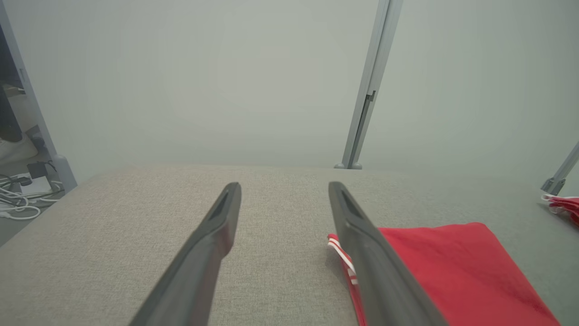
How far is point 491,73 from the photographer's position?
28.98 inches

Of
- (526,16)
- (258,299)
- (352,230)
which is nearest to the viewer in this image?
(352,230)

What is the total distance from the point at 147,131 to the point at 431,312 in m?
0.846

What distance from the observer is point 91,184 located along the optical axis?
380mm

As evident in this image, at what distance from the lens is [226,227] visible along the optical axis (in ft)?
0.266

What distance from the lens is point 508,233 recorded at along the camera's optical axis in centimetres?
35.5

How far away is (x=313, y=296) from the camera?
23.1 cm

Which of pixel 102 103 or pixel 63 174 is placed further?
pixel 63 174

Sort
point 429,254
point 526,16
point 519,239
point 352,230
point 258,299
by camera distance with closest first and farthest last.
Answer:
point 352,230 → point 258,299 → point 429,254 → point 519,239 → point 526,16

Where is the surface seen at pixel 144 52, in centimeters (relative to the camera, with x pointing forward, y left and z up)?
(60.5, 41.4, 33.8)

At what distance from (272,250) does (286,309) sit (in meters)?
0.074

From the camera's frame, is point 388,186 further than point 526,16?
No

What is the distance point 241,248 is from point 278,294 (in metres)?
0.075

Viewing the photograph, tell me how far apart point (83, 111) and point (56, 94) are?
0.083 metres

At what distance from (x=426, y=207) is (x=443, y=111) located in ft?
1.908

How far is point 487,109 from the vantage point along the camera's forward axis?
2.623 feet

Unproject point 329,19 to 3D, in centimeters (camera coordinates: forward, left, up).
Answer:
(61.9, -11.2, 43.8)

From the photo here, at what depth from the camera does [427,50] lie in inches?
26.99

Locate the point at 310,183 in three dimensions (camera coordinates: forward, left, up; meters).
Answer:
(0.433, -0.040, -0.022)

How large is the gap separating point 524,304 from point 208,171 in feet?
1.633

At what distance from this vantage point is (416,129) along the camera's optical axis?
0.812 metres

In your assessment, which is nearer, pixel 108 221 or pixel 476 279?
pixel 476 279

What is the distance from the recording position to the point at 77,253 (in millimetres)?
249
